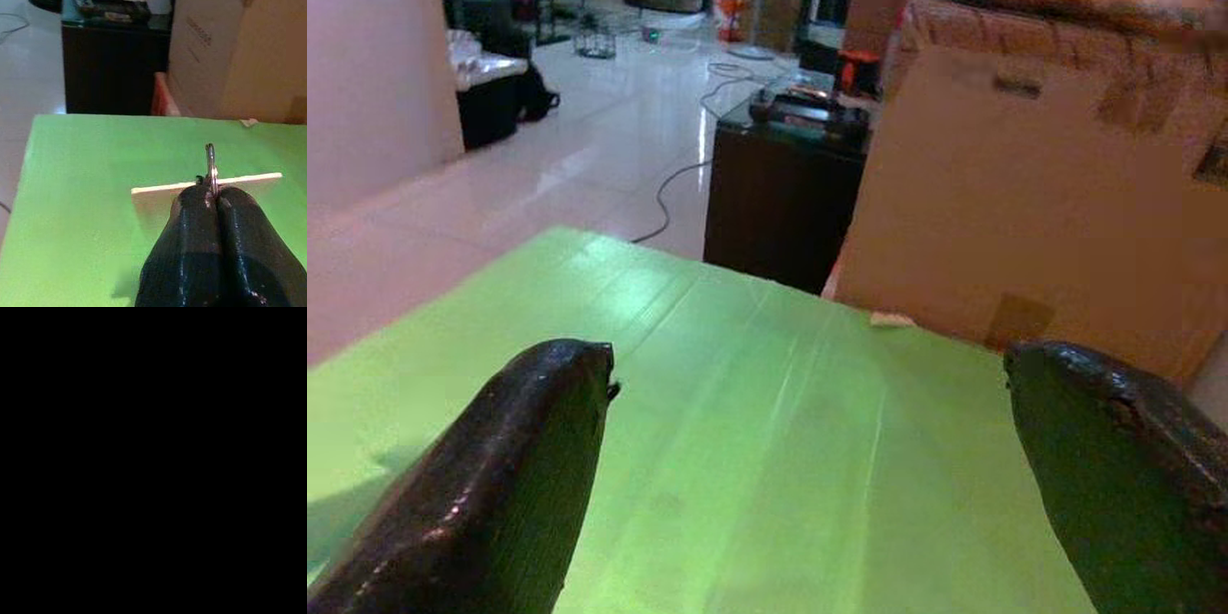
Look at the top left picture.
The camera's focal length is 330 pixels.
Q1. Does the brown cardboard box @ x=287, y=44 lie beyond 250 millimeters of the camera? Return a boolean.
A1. true

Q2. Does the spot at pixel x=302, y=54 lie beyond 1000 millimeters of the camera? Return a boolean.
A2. false

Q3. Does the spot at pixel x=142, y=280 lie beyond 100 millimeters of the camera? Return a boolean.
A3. false

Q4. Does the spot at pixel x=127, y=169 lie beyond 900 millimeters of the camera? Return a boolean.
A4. false

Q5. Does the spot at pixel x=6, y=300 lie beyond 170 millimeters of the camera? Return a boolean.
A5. true

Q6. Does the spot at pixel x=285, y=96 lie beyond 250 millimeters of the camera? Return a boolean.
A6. true

